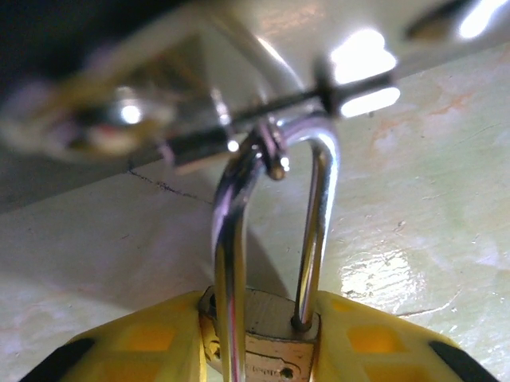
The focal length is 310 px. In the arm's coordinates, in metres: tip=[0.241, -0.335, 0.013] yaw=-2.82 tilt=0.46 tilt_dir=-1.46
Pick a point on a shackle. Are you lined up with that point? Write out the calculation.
Shackle: pixel (227, 251)
Going straight down, the gripper lands at: (258, 288)
Error right in the image ≈ -0.009 m
Error up in the image ≈ 0.020 m
Image right, in the arm's axes = (cos(yaw), sin(yaw)) = (cos(-2.82), sin(-2.82)) = (-0.949, -0.316)
Image up, in the arm's axes = (-sin(yaw), cos(yaw)) = (0.316, -0.949)
Move = error right * image right + error up * image up = -0.009 * (-0.949, -0.316) + 0.020 * (0.316, -0.949) = (0.015, -0.016) m
New position = tip + move = (0.241, -0.335) + (0.015, -0.016) = (0.256, -0.351) m
Distance to move = sqrt(0.015^2 + (-0.016)^2) = 0.022 m
Lined up (within 0.02 m)? 0.022 >= 0.02, so no
